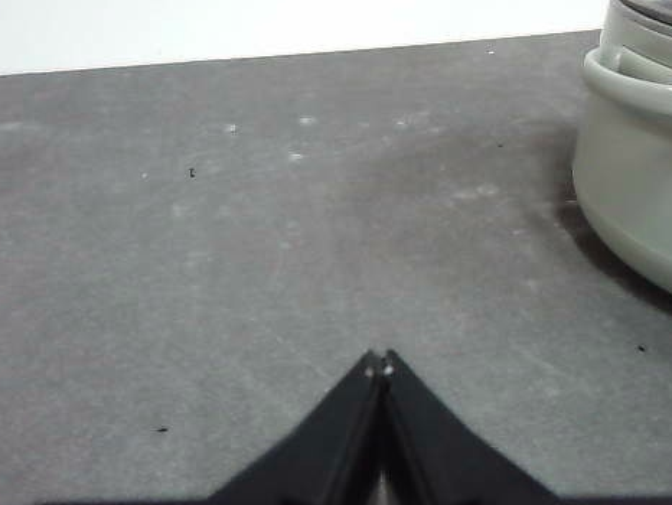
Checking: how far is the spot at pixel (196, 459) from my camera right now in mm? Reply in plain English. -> It's roughly 265 mm from the lens.
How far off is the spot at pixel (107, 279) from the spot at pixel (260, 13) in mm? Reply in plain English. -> Close to 429 mm.
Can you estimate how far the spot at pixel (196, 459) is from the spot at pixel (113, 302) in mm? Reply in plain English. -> Somewhere around 123 mm.
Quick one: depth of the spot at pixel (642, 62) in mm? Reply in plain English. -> Somewhere near 284 mm.
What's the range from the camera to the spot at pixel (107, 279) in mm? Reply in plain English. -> Roughly 374 mm.
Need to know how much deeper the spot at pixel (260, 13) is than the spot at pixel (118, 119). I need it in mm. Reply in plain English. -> Looks like 123 mm.
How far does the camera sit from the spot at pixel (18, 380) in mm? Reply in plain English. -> Estimated at 310 mm.
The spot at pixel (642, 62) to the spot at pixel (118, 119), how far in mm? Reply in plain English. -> My estimate is 440 mm.
